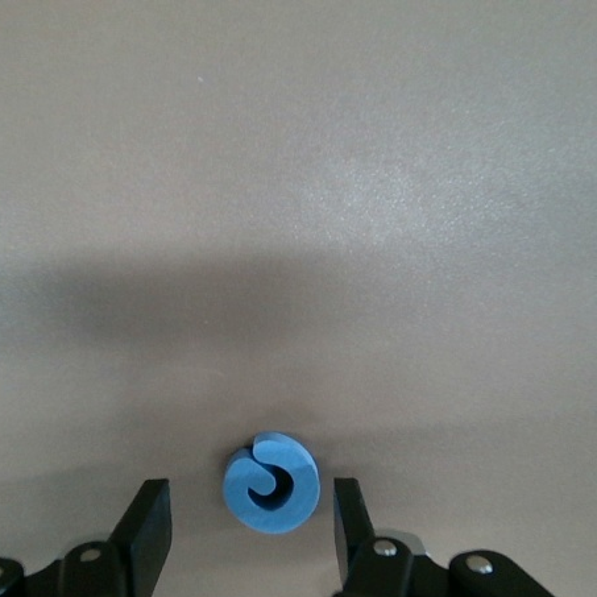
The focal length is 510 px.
Prompt: Width across the round blue letter, please.
Response: Approximately 3.2 cm

